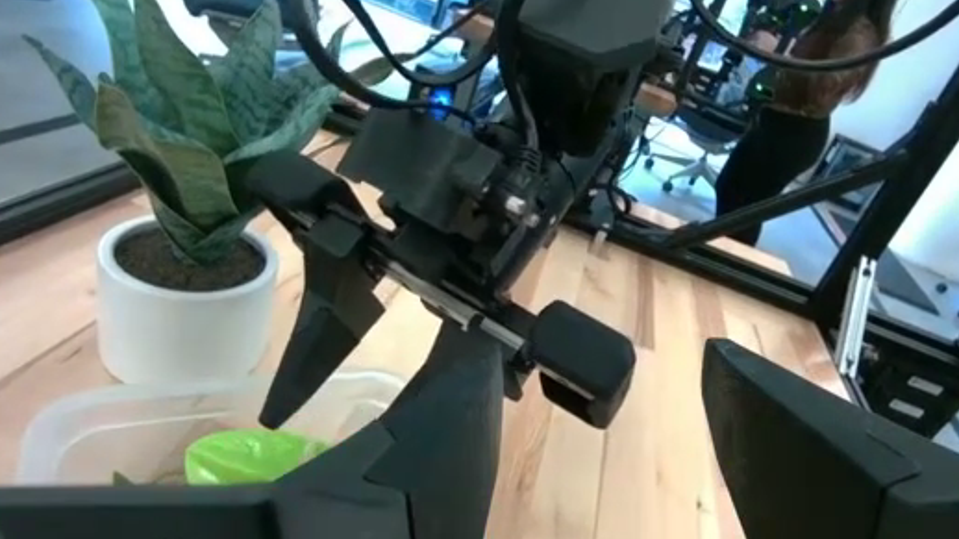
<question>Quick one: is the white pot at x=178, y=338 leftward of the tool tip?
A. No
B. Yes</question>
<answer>B.</answer>
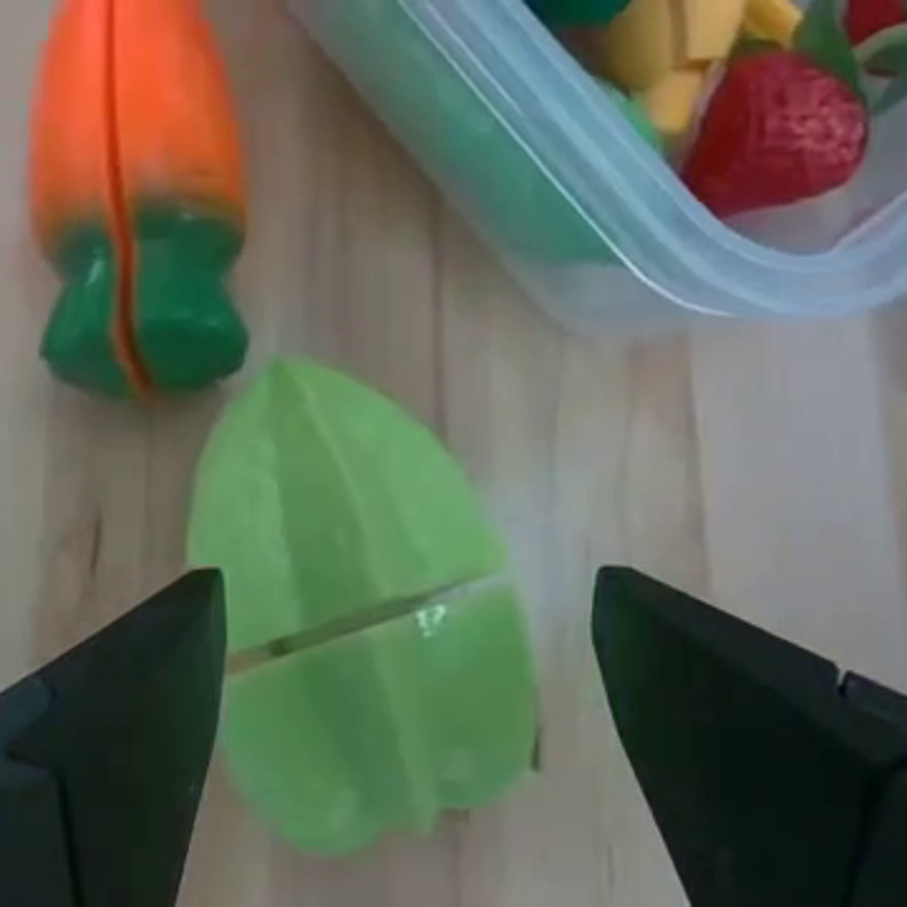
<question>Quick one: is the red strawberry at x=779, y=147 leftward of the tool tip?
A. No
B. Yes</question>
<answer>A.</answer>
